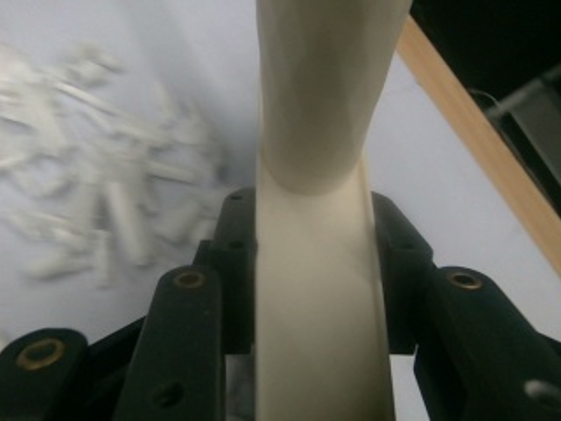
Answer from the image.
Query: What's the range from the camera to the spot at (495, 228)?
a: 39 inches
b: 19 inches
c: 10 inches
d: 80 inches
Result: c
Query: What's the range from the camera to the spot at (13, 278)?
a: 6 inches
b: 4 inches
Result: b
Query: What's the range from the camera to the brush located at (319, 176)?
a: 3 inches
b: 4 inches
c: 1 inch
d: 2 inches
Result: b
Query: What's the range from the camera to the spot at (449, 167)?
a: 10 inches
b: 14 inches
c: 7 inches
d: 19 inches
Result: a
Query: What's the range from the camera to the spot at (144, 155)?
a: 6 inches
b: 9 inches
Result: a
Query: What's the range from the camera to the spot at (218, 86)?
a: 10 inches
b: 7 inches
c: 15 inches
Result: b
